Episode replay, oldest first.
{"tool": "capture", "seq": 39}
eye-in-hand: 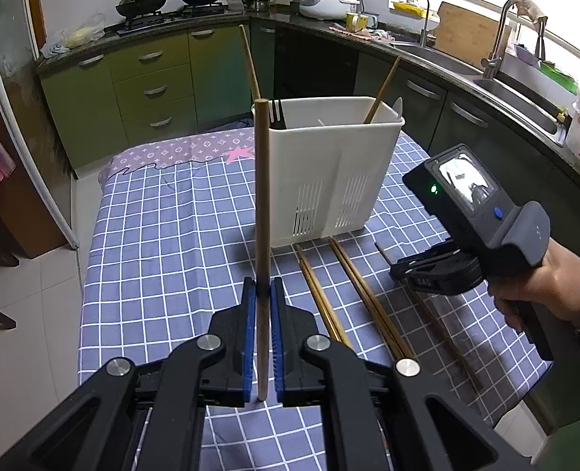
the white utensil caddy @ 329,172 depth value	273 millimeters
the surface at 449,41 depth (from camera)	982 millimeters
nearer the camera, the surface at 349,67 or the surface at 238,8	The surface at 349,67
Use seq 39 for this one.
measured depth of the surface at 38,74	873 millimeters
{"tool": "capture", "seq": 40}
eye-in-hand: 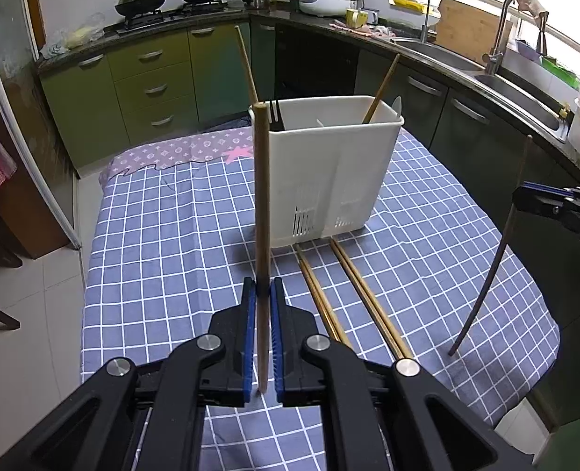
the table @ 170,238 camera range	344 millimeters
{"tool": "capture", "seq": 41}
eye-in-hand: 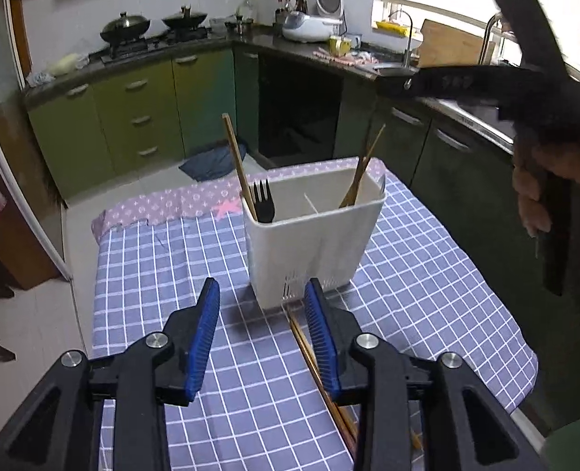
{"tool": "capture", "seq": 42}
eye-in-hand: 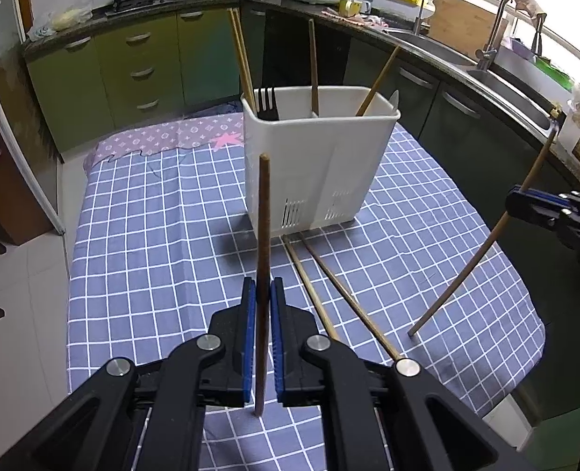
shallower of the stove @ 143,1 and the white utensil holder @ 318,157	The white utensil holder
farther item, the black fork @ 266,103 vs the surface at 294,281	The surface at 294,281
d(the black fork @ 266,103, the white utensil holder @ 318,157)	73 millimeters
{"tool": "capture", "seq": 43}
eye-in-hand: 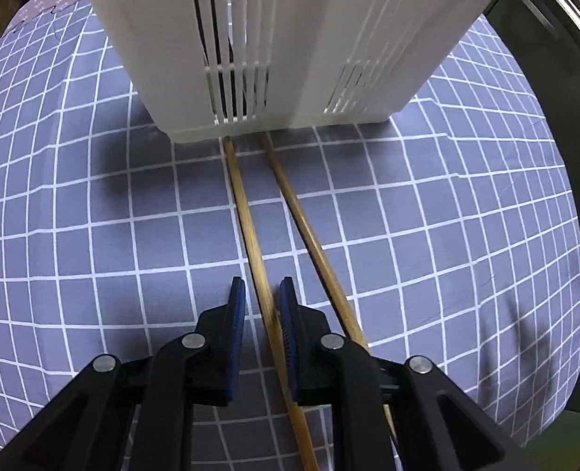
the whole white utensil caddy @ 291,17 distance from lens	70 millimeters
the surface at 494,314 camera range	154 millimeters
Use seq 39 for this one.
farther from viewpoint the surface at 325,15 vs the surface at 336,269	The surface at 325,15
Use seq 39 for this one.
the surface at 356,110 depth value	291 millimeters
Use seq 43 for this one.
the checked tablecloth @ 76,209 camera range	128 millimeters
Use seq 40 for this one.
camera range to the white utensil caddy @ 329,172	271 millimeters
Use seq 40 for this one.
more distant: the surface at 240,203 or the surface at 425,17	The surface at 425,17
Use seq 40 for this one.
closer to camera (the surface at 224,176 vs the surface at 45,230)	The surface at 224,176
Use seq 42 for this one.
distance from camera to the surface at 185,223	337 millimeters
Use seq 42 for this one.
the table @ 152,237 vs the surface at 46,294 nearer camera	The table @ 152,237
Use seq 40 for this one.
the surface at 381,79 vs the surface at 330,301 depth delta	617 millimeters
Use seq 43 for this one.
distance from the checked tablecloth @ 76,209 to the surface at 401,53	179 millimeters
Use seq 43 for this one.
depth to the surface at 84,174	132 millimeters
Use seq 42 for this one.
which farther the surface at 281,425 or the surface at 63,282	The surface at 63,282
